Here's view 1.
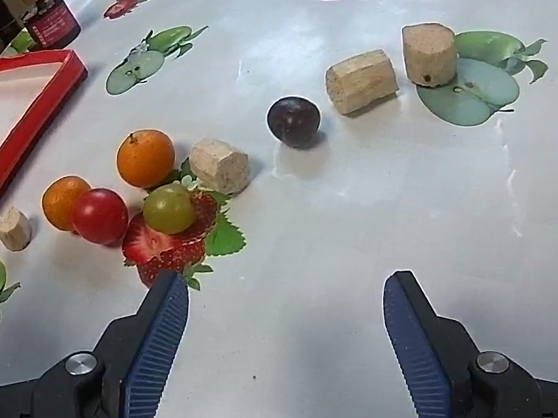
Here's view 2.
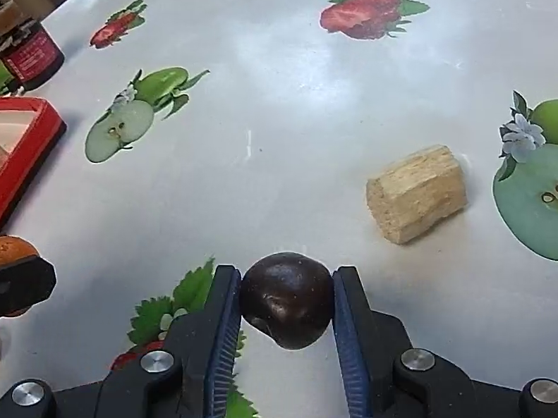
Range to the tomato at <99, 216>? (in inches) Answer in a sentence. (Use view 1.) Seen from the camera, the tomato at <99, 216> lies at a depth of 8.5 inches.
